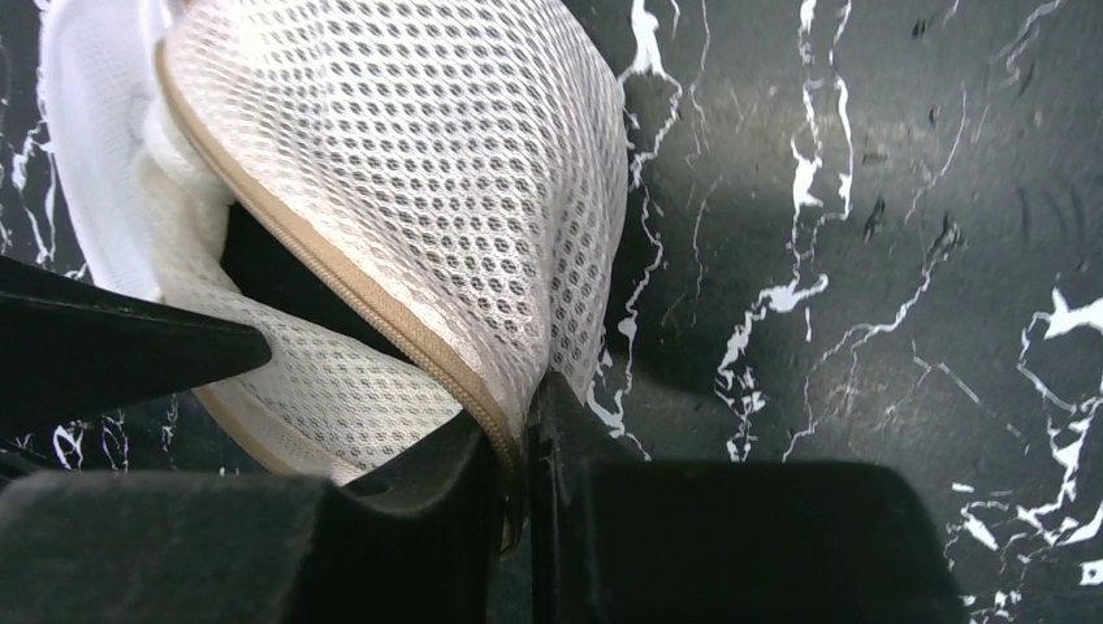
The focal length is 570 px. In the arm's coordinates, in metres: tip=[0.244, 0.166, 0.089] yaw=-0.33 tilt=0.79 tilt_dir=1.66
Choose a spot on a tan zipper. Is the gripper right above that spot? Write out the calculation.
Tan zipper: at (423, 347)
Where the gripper would land: (601, 330)
Gap right in the picture ≈ -0.001 m
Gap up in the picture ≈ 0.019 m (measured in the arm's xy plane; from this camera angle, the point appears below the landing spot)
Picture right, in the arm's axes = (cos(yaw), sin(yaw)) = (cos(-0.33), sin(-0.33)) = (0.946, -0.324)
Picture up, in the arm's axes = (-sin(yaw), cos(yaw)) = (0.324, 0.946)
Move = gap right · picture right + gap up · picture up = -0.001 · (0.946, -0.324) + 0.019 · (0.324, 0.946) = (0.005, 0.018) m
Goal = tip + move = (0.244, 0.166) + (0.005, 0.018) = (0.249, 0.184) m
Length of the move = √(0.005² + 0.018²) = 0.019 m
Lined up (within 0.02 m)? 0.019 < 0.02, so yes
